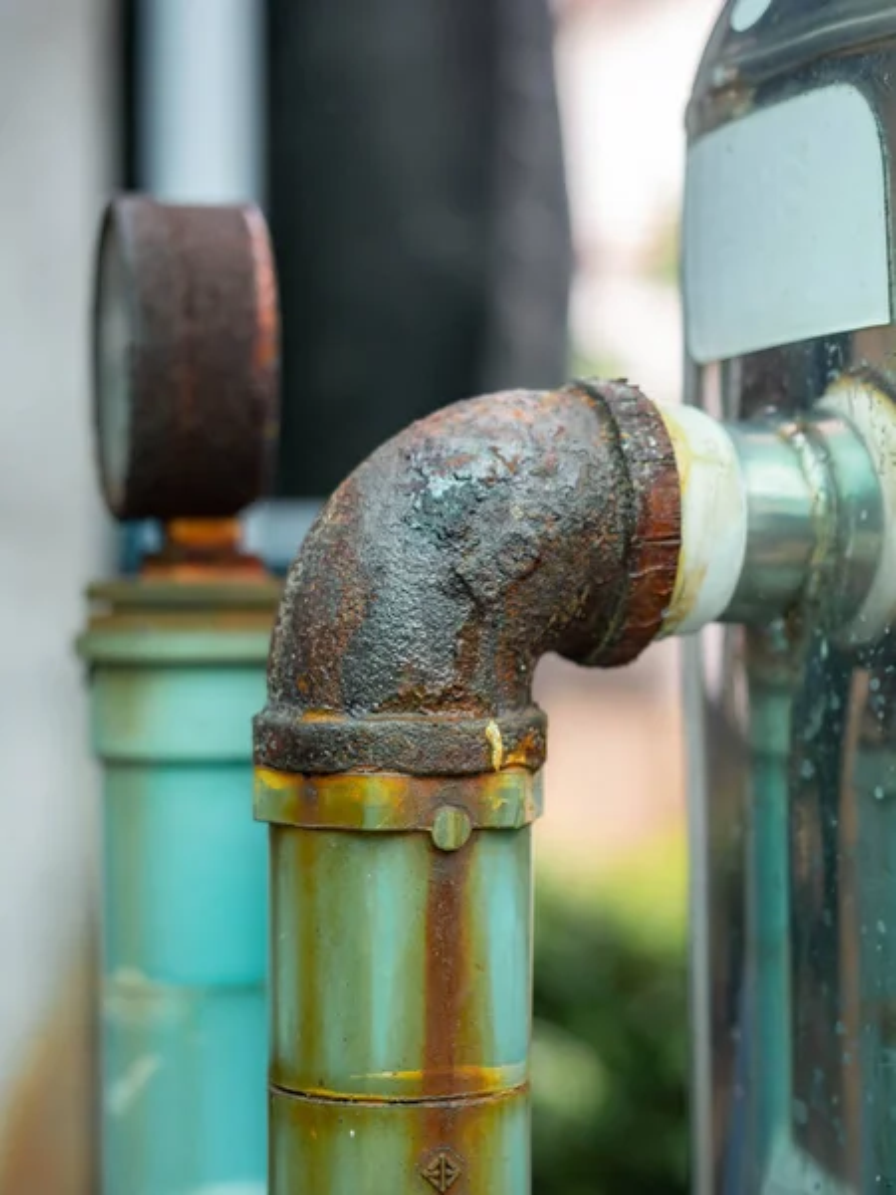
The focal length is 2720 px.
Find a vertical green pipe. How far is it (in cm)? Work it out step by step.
Position in the image: (399, 980)
Opposite edges: (399, 777), (399, 1192)
Span in the image = 1192 - 777 = 415 px
Real span ≈ 6.2 cm
Distance = focal length × real span / span in the image = 2720 × 6.2 / 415 = 40.6 cm
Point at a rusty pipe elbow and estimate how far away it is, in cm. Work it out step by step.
Position in the image: (470, 582)
Opposite edges: (267, 765), (658, 415)
Span in the image = √((658 - 267)² + (765 - 415)²) = 525 px
Real span ≈ 7.9 cm
Distance = focal length × real span / span in the image = 2720 × 7.9 / 525 = 40.9 cm
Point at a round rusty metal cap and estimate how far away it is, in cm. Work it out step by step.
Position in the image: (186, 359)
Opposite edges: (182, 208), (186, 514)
Span in the image = √((186 - 182)² + (514 - 208)²) = 306 px
Real span ≈ 5.8 cm
Distance = focal length × real span / span in the image = 2720 × 5.8 / 306 = 51.6 cm
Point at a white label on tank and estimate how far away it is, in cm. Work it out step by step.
Position in the image: (787, 228)
Opposite edges: (739, 355), (837, 86)
Span in the image = √((837 - 739)² + (355 - 86)²) = 286 px
Real span ≈ 4.6 cm
Distance = focal length × real span / span in the image = 2720 × 4.6 / 286 = 43.7 cm
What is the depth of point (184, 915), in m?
0.52
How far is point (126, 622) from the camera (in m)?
0.52
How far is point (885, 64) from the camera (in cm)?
41.5
